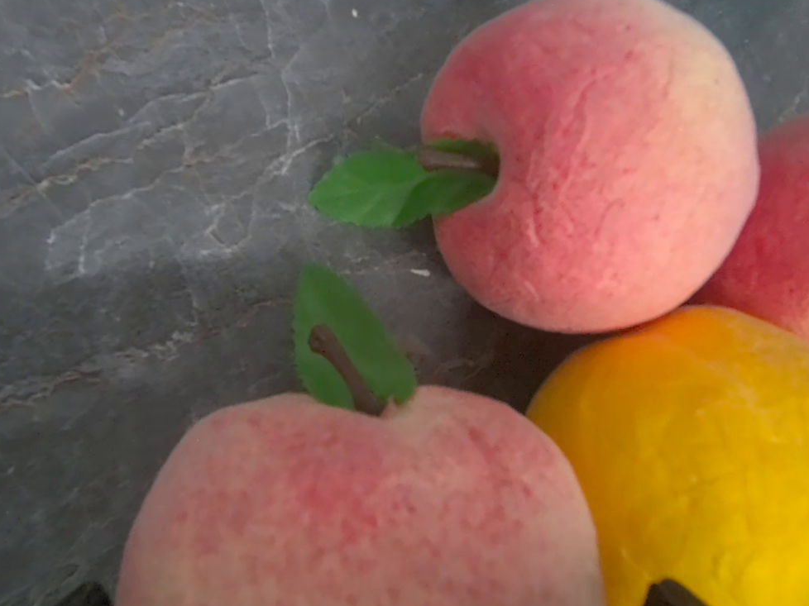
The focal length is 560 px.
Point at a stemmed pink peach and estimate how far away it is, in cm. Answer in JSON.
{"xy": [359, 582], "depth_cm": 6.7}
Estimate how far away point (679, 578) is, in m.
0.10
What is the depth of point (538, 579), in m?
0.07
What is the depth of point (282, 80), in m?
0.15
